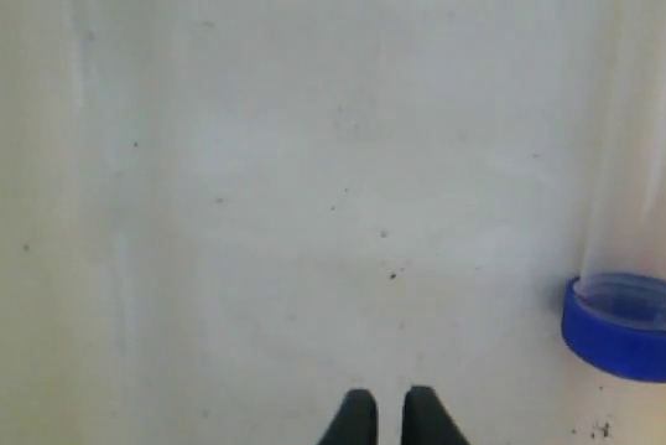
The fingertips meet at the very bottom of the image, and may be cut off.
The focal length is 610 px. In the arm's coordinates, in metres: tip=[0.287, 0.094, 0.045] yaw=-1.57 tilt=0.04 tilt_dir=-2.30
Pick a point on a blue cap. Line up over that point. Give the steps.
Blue cap: pixel (636, 353)
Going straight down, the gripper lands at: (385, 329)
Offset right in the picture ≈ 0.054 m
Offset up in the picture ≈ 0.009 m (measured in the arm's xy plane; from this camera angle, the point appears below the landing spot)
Picture right, in the arm's axes = (cos(yaw), sin(yaw)) = (cos(-1.57), sin(-1.57)) = (0.001, -1.000)
Picture up, in the arm's axes = (-sin(yaw), cos(yaw)) = (1.000, 0.001)
Move = offset right × picture right + offset up × picture up = 0.054 × (0.001, -1.000) + 0.009 × (1.000, 0.001) = (0.009, -0.054) m
Goal = tip + move = (0.287, 0.094) + (0.009, -0.054) = (0.296, 0.040) m
Length of the move = √(0.009² + (-0.054)²) = 0.055 m
Lined up to begin with (within 0.02 m)? 0.055 ≥ 0.02, so no
